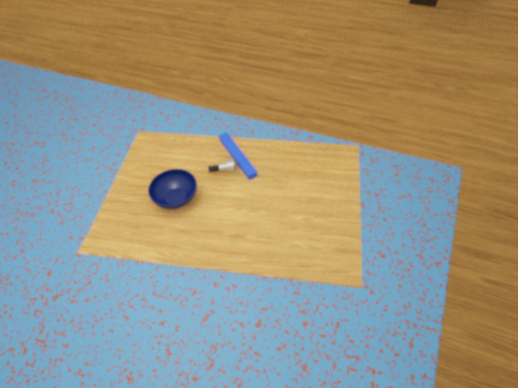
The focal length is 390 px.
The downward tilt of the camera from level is 51 degrees.
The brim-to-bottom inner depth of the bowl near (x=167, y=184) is 2.7 centimetres.
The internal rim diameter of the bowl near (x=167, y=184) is 8.2 centimetres.
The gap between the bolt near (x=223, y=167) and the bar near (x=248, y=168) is 0.7 centimetres.
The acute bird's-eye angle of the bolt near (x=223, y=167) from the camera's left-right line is 9 degrees.
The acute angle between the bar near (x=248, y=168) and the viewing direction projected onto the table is 27 degrees.
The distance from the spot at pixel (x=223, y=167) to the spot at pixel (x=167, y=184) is 10.9 centimetres.
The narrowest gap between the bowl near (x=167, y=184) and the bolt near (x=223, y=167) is 3.4 centimetres.
